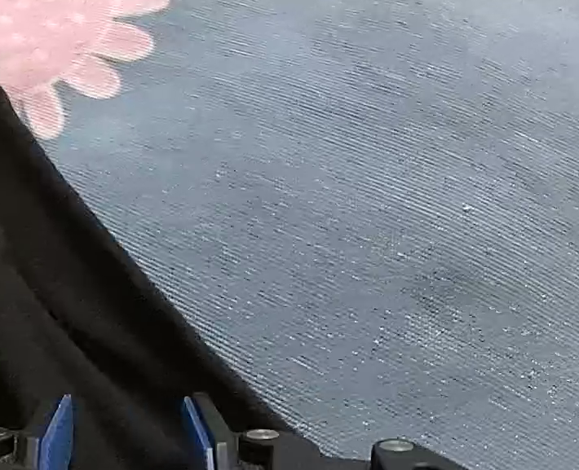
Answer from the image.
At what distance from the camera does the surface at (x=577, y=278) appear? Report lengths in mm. Close to 171 millimeters.
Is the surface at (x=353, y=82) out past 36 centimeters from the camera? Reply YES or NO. NO
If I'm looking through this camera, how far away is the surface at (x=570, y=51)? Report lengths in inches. 7.7 inches.
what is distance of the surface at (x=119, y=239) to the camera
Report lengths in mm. Roughly 194 millimeters.
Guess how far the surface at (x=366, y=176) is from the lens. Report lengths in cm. About 19.1 centimeters from the camera.
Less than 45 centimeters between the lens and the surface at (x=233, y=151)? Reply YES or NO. YES
